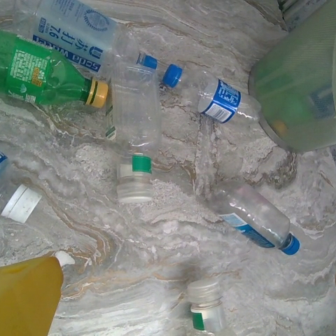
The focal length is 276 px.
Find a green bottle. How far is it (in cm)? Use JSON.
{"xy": [29, 66], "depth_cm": 25.9}
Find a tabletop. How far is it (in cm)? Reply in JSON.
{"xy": [78, 231], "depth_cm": 30.1}
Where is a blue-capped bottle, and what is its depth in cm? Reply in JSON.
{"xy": [253, 218], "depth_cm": 37.3}
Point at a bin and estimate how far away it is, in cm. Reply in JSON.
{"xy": [302, 105], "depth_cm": 43.6}
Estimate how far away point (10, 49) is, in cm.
25.2
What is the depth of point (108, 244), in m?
0.315
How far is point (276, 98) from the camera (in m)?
0.471
